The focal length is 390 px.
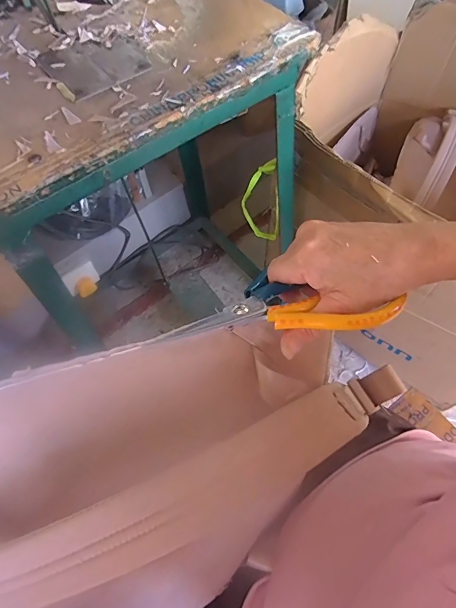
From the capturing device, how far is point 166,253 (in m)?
1.270

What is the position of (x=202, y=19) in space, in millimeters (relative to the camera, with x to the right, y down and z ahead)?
(-33, -372, 500)

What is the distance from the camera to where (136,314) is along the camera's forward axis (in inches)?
46.39

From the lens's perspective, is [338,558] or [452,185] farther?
[452,185]

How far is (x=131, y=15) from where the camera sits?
0.510 meters

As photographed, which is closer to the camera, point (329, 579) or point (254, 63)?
point (329, 579)

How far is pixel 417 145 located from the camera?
0.973m

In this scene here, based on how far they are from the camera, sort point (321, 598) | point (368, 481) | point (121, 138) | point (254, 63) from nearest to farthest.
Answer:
point (321, 598) < point (368, 481) < point (121, 138) < point (254, 63)

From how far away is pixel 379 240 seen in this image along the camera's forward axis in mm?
261

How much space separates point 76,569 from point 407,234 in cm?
27.7

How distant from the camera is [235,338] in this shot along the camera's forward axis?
0.895 feet

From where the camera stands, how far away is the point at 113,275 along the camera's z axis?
1151 millimetres

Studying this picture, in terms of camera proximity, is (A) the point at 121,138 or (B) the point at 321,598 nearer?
(B) the point at 321,598

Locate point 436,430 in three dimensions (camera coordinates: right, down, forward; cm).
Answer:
(30.0, 18.1, 56.2)

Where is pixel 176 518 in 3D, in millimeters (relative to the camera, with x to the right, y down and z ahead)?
(-29, 122, 231)

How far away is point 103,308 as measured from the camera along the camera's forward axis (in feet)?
3.737

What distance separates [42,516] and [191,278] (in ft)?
2.850

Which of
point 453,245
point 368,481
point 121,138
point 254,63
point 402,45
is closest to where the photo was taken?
point 453,245

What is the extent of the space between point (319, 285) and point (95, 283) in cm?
95.1

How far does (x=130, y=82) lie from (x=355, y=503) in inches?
19.22

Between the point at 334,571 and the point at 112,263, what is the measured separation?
3.200 ft

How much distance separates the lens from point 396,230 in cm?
27.0

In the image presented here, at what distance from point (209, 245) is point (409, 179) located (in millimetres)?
601
